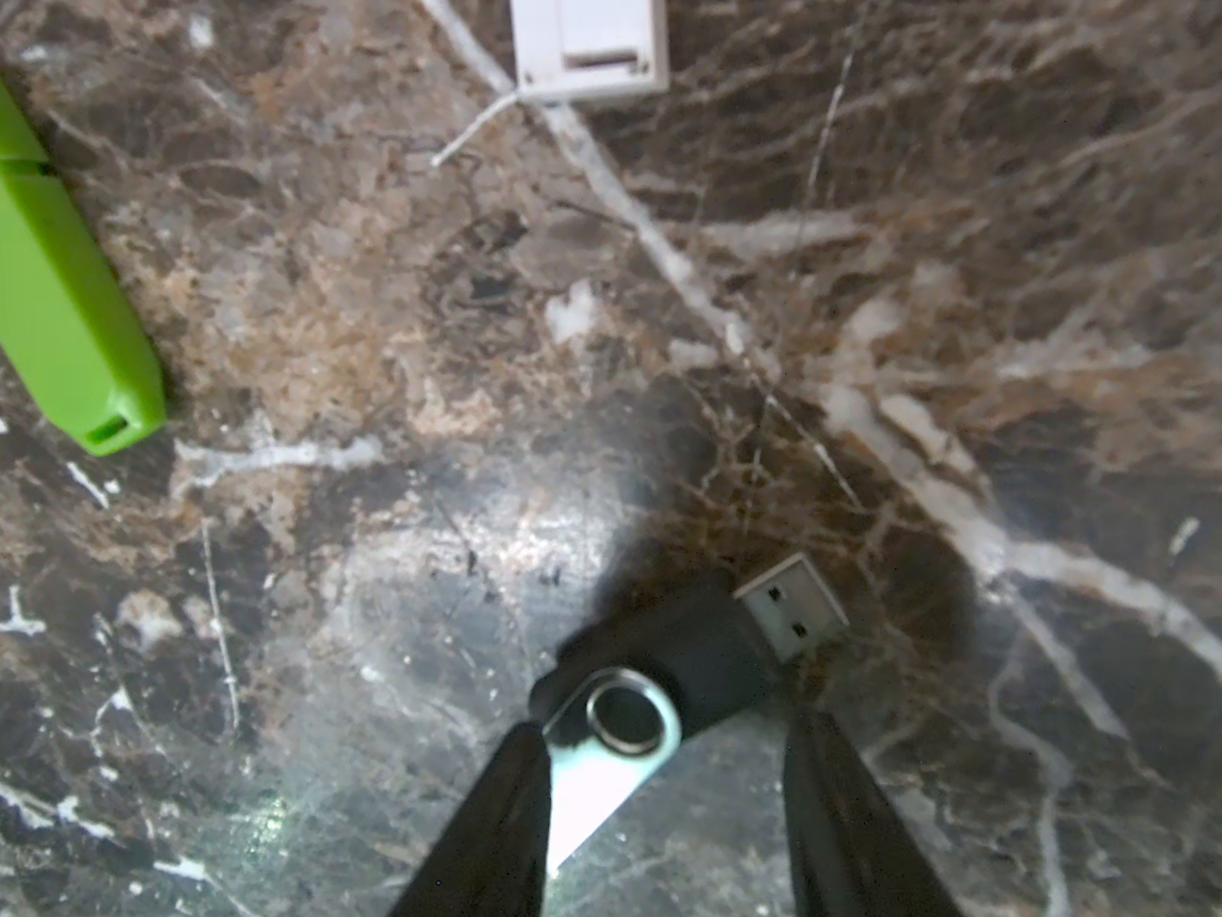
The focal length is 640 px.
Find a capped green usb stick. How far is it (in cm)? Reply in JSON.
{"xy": [23, 252], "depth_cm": 10.1}
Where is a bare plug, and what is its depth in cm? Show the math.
Position in the image: (790, 606)
Edge pixels: (767, 569), (819, 646)
Size in the image = √((819 − 767)² + (646 − 569)²) = 93 px
Physical size ≈ 1.3 cm
Depth = focal length × physical size ÷ size in the image = 640 × 1.3 ÷ 93 = 8.9 cm
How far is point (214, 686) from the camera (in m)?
0.128
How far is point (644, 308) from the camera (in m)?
0.092
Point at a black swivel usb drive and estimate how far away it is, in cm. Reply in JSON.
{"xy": [701, 660], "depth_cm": 9.3}
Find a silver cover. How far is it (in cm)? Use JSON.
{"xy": [600, 786], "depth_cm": 9.7}
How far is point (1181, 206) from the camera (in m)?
0.076
